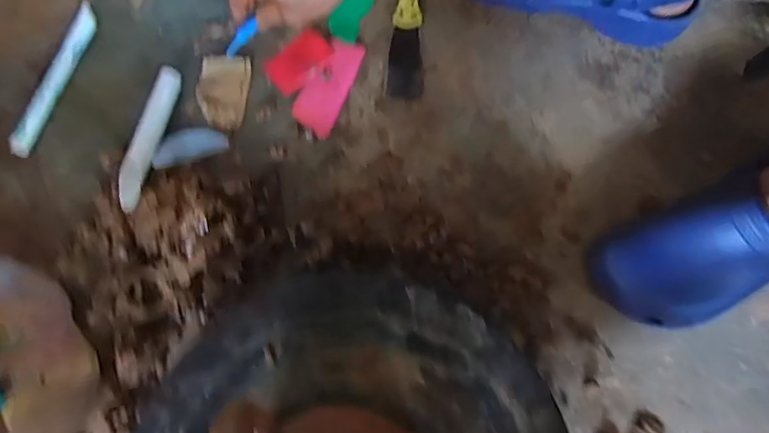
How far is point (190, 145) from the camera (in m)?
0.492
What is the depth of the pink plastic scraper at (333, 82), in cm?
51.6
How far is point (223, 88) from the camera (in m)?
0.513
